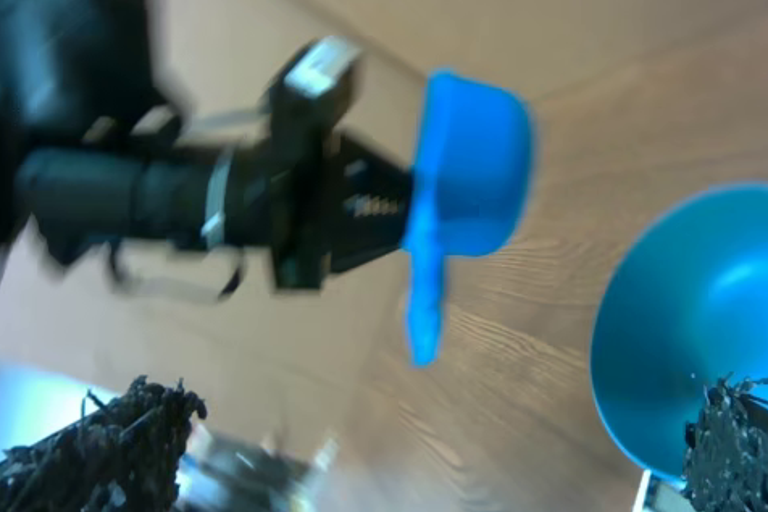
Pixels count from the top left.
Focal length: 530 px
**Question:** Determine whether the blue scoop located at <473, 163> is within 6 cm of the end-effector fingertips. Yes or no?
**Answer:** No

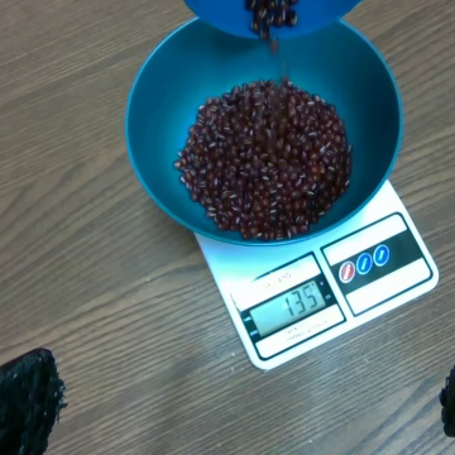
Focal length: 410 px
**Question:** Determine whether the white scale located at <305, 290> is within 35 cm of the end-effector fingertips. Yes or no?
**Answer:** Yes

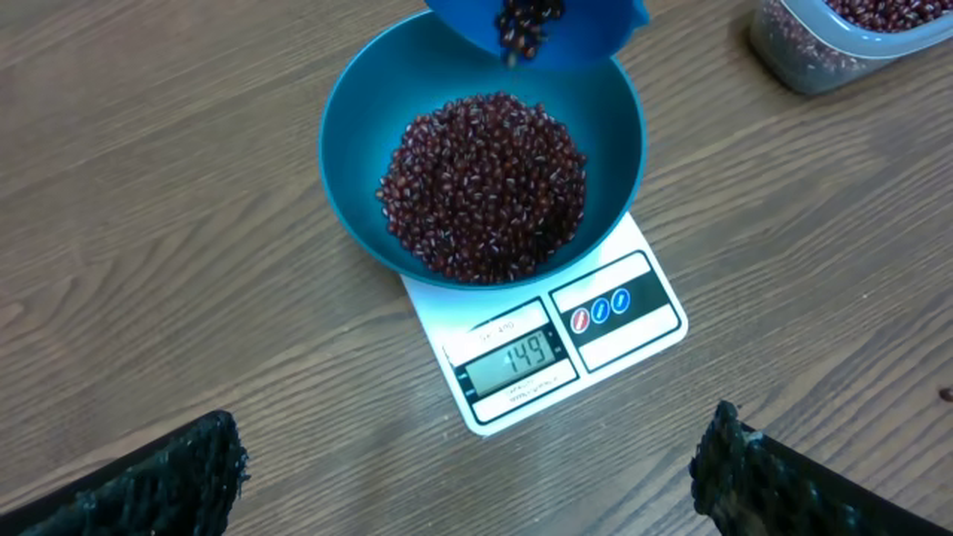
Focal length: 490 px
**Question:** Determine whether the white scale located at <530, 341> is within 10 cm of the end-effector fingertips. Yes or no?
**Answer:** No

